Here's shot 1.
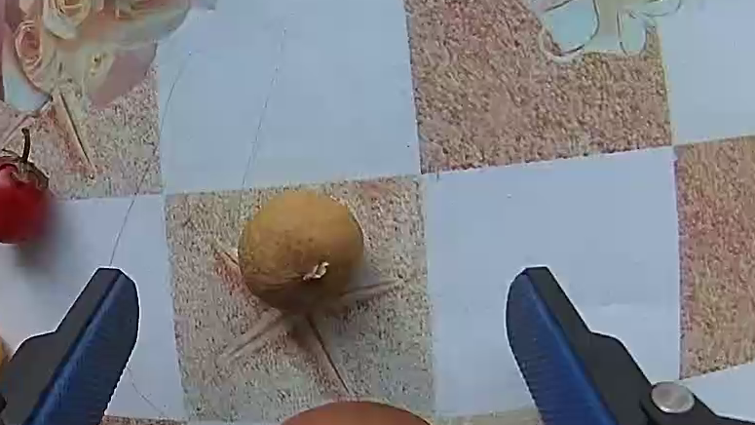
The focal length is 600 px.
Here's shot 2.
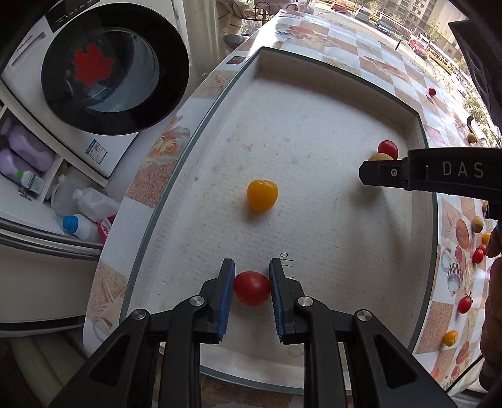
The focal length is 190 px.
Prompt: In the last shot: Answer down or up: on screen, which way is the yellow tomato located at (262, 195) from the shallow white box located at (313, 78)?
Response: down

